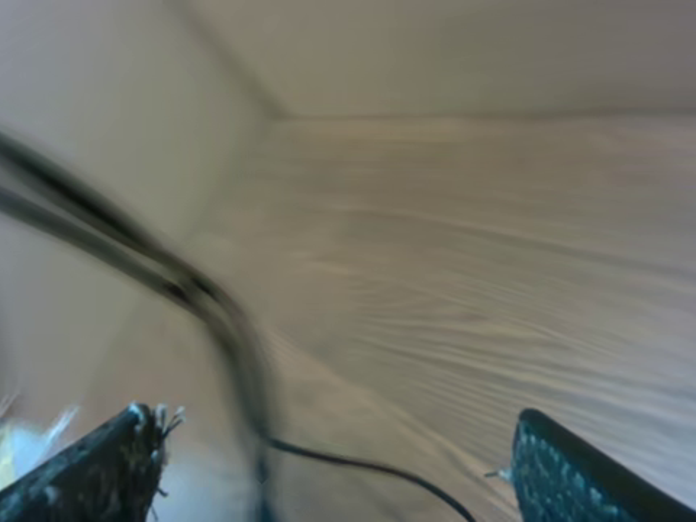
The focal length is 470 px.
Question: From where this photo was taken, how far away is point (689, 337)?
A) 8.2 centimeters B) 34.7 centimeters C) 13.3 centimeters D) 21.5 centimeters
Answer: B)

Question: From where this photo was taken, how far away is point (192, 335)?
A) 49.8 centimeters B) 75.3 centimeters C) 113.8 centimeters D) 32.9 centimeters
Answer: B)

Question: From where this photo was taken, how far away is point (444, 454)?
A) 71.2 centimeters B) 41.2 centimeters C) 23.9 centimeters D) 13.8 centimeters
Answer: B)

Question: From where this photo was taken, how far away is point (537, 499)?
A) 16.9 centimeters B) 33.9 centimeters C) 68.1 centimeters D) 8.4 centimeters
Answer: D)

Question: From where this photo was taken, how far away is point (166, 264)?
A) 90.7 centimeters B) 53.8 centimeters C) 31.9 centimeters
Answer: A)

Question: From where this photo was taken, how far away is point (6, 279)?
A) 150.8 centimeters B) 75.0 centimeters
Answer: B)

